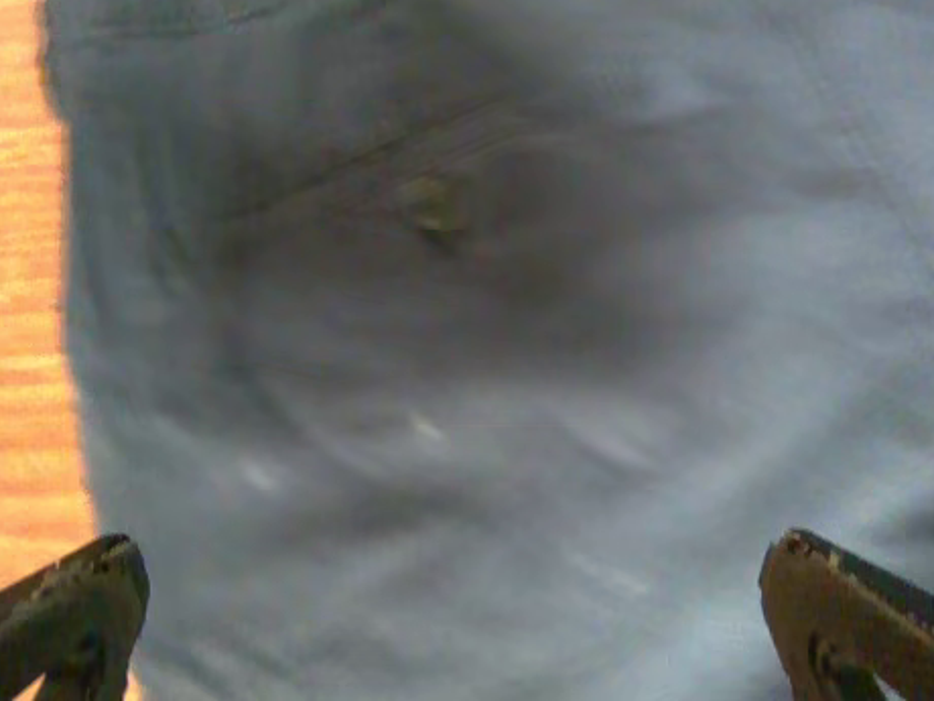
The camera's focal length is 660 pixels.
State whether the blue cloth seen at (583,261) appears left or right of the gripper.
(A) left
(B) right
B
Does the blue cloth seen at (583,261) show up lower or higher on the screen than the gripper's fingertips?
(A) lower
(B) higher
B
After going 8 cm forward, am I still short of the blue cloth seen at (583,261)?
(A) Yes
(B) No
A
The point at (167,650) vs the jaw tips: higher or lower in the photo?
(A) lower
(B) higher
A
